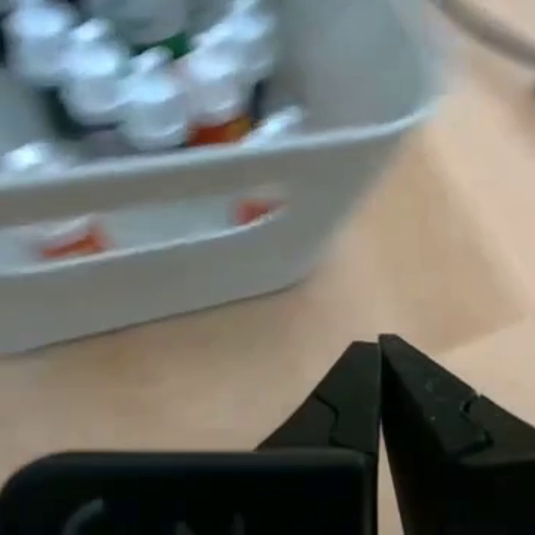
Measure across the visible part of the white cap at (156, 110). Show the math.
Physical size ≈ 1.8 cm
Edges: (125, 110), (187, 110)
Size in the image = 187 − 125 = 62 px
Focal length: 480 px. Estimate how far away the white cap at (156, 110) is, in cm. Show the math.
Distance = focal length × physical size ÷ size in the image = 480 × 1.8 ÷ 62 = 13.9 cm
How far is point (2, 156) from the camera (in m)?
0.161
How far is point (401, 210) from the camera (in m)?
0.190
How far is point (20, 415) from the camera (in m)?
0.130
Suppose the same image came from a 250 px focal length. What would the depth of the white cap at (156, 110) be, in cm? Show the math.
Distance = focal length × physical size ÷ size in the image = 250 × 1.8 ÷ 62 = 7.3 cm
